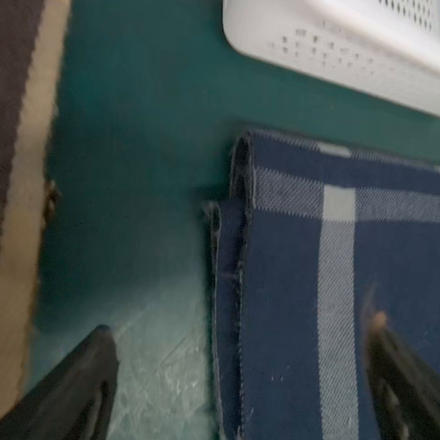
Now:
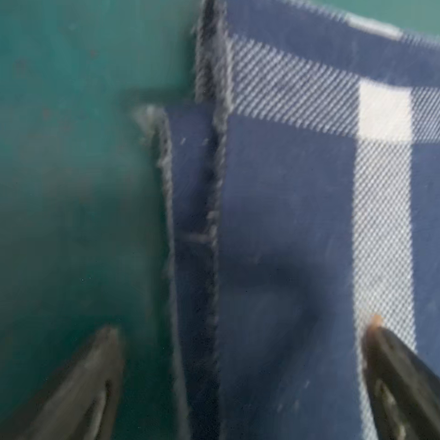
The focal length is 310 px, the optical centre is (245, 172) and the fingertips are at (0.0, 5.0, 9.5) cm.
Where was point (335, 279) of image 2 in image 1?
[307, 304]
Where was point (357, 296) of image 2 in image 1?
[319, 316]
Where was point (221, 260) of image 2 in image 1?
[244, 290]
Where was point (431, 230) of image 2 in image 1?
[366, 276]
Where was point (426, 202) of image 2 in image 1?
[364, 258]
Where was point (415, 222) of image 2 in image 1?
[356, 271]
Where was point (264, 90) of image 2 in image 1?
[271, 195]
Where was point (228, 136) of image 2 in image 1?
[252, 221]
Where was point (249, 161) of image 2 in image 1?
[262, 234]
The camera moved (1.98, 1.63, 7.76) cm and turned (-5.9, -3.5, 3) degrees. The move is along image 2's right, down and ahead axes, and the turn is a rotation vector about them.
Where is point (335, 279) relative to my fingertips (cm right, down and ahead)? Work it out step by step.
In image 1: (307, 304)
Lens distortion: small, but non-square pixels can throw off triangulation
Depth by eye ≈ 11.1 cm
Right of the camera ≈ 3.2 cm
Down from the camera ≈ 3.6 cm
Offset = (right, down, depth) − fingertips = (3.2, 3.6, 11.1) − (0.0, 5.0, 9.5) = (3.2, -1.4, 1.6) cm
If I closed now, would that point be between the fingertips? no
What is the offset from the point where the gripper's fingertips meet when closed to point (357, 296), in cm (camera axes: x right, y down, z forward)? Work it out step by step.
In image 1: (319, 316)
Lens distortion: small, but non-square pixels can throw off triangulation
Depth by eye ≈ 11.5 cm
Right of the camera ≈ 4.1 cm
Down from the camera ≈ 4.3 cm
Offset = (right, down, depth) − fingertips = (4.1, 4.3, 11.5) − (0.0, 5.0, 9.5) = (4.1, -0.7, 2.0) cm
If I closed now, would that point be between the fingertips? no
